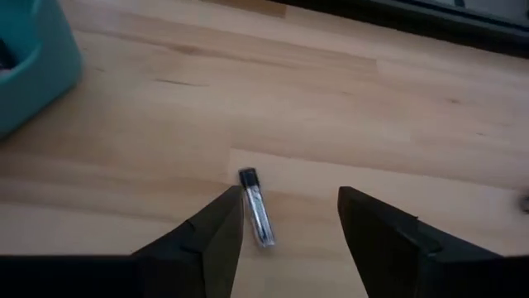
Question: Sighting down the gripper, is the battery at (255, 206) within 40 millimetres of that line? (yes/no)
Answer: yes

Question: how much further forward from the fingertips to the battery at (255, 206)
Answer: 33 millimetres

